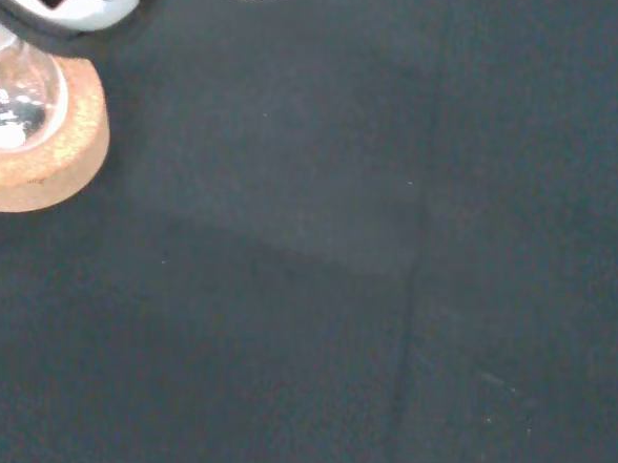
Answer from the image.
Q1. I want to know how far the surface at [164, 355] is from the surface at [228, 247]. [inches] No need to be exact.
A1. My estimate is 2 in.

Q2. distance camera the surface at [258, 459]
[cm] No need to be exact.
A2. 27 cm or so.

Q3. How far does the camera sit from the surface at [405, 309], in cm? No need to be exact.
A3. Looks like 31 cm.

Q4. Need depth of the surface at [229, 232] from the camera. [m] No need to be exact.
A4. Close to 0.30 m.

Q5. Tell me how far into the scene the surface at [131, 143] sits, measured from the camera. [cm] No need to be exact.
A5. 30 cm or so.

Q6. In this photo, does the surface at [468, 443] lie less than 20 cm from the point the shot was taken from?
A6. no

